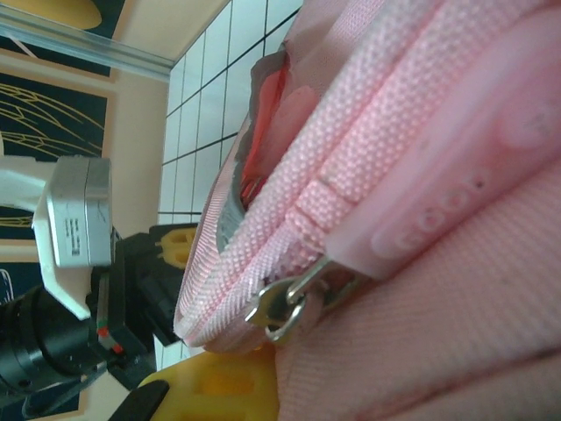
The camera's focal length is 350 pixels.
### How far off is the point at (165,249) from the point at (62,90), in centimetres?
65.5cm.

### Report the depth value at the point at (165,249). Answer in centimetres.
20.8cm.

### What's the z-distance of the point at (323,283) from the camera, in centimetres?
6.6cm.

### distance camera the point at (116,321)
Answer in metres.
0.165m.

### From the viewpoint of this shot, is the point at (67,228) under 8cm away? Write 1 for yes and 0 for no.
0

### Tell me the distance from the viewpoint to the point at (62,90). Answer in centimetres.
68.3cm.

